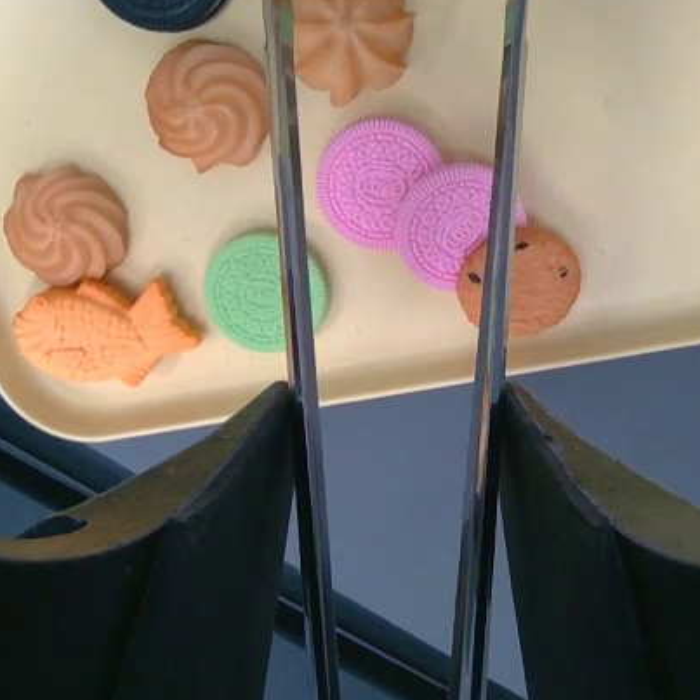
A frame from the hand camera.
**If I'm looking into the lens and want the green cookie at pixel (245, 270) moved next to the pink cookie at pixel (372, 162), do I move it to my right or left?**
left

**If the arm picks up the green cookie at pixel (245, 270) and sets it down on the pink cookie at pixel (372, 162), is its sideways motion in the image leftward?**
no

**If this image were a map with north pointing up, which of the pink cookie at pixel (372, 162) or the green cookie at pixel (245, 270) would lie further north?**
the pink cookie

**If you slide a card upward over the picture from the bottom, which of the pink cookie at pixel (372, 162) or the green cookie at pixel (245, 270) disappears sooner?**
the green cookie

